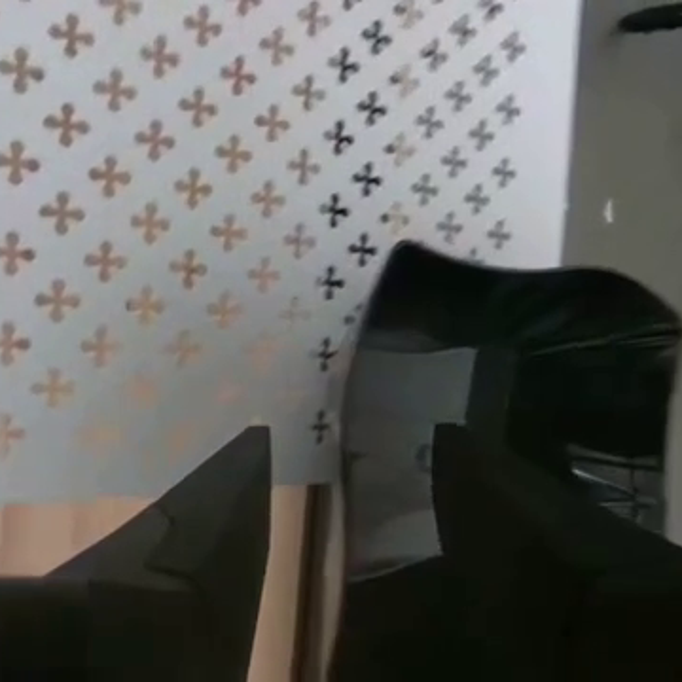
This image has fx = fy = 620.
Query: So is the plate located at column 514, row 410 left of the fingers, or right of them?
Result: right
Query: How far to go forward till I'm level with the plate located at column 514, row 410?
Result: approximately 1.2 inches
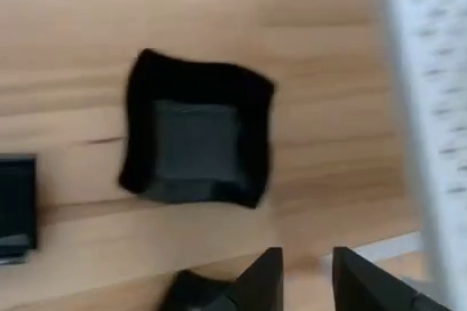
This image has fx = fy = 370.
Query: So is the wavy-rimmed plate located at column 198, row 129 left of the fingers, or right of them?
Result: left
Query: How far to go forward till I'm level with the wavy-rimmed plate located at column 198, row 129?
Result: approximately 6.2 inches
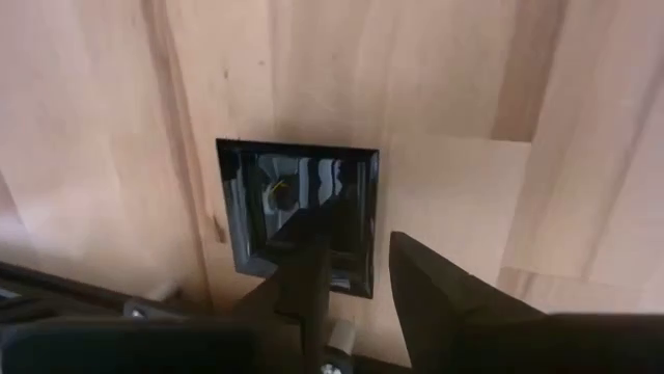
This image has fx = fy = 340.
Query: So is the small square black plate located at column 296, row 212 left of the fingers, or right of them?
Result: left
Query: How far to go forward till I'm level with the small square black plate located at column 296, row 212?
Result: approximately 0.7 inches
